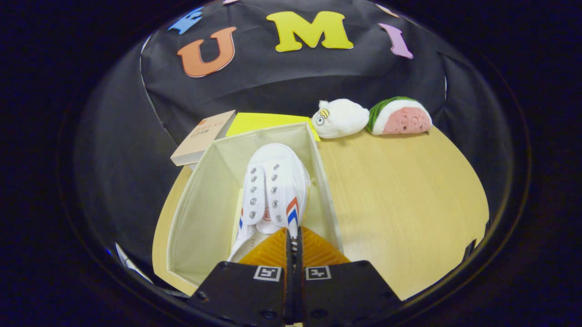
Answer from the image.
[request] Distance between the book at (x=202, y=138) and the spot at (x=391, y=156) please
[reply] Approximately 0.556 m
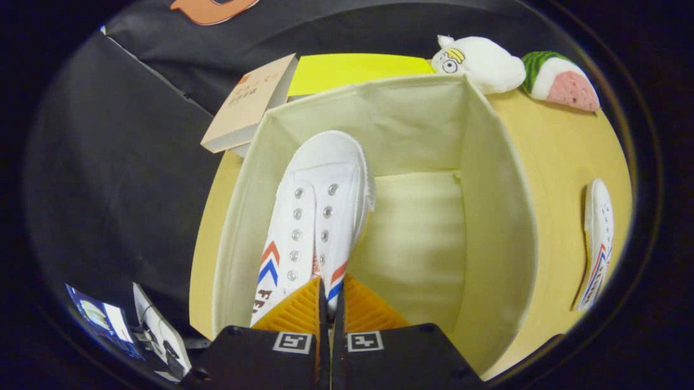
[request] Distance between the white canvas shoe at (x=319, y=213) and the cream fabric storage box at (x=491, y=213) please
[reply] Approximately 0.134 m
